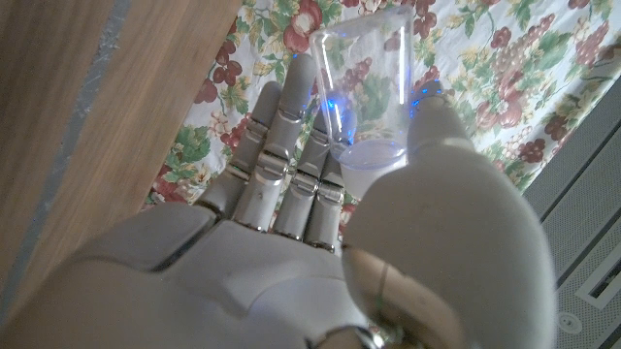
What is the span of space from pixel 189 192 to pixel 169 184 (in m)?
0.044

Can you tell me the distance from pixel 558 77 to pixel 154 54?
826 mm

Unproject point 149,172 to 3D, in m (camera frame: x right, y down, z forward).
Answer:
(-0.321, -0.018, 0.424)

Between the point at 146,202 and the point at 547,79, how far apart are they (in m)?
0.973

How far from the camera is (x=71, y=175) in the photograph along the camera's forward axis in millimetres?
235

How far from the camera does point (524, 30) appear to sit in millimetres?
480

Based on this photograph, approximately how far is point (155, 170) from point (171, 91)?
0.596ft

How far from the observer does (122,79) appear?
0.231m

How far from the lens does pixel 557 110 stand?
0.551m

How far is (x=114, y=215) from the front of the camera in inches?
14.93

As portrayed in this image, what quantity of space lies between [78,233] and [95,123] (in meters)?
0.178

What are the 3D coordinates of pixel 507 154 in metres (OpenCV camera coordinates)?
(0.515, -0.068, 0.578)

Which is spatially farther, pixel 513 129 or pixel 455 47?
pixel 513 129

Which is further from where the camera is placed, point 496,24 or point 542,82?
point 542,82

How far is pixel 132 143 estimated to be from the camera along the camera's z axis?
0.314 meters

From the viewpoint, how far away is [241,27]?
0.425 meters

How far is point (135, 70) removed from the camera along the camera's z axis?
24.2 centimetres

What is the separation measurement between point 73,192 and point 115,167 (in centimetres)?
6.2

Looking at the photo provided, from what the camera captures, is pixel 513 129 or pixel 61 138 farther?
pixel 513 129

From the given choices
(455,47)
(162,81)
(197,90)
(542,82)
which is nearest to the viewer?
(162,81)

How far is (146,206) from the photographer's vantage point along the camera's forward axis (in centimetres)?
49.0

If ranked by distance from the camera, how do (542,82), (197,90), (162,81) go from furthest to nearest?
1. (542,82)
2. (197,90)
3. (162,81)

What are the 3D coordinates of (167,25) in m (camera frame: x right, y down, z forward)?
(-0.171, -0.168, 0.252)
